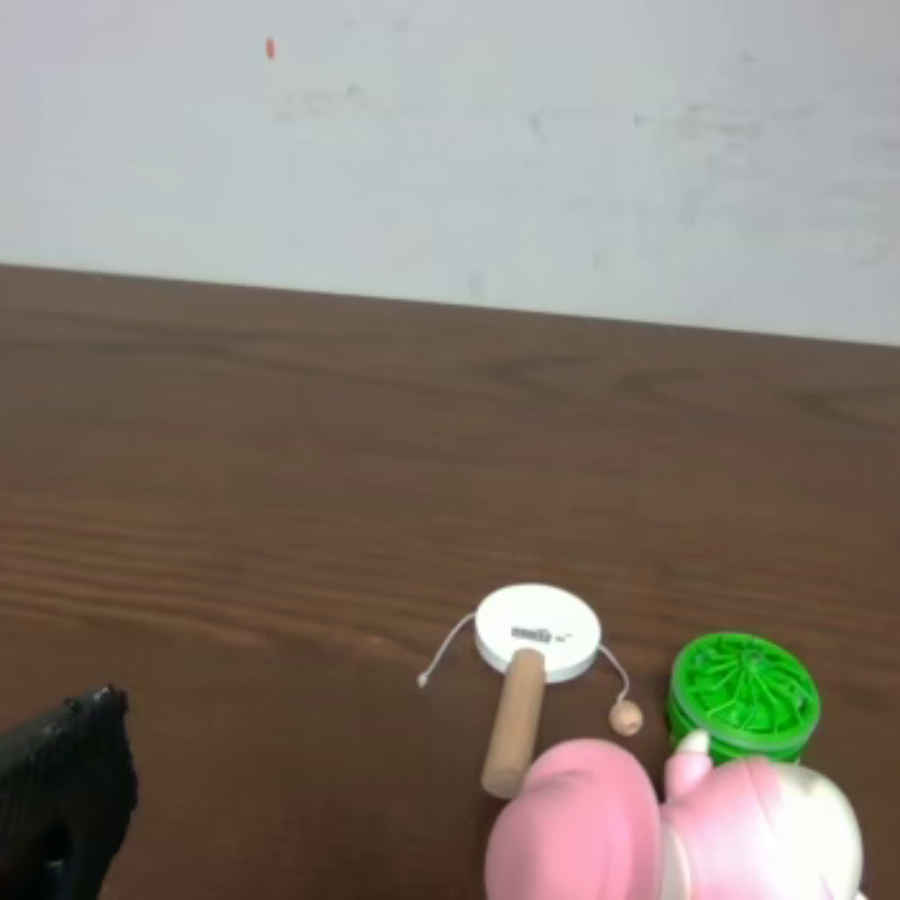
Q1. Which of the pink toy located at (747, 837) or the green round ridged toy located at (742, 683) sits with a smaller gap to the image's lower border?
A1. The pink toy.

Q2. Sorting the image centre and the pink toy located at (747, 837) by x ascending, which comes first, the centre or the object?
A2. The centre.

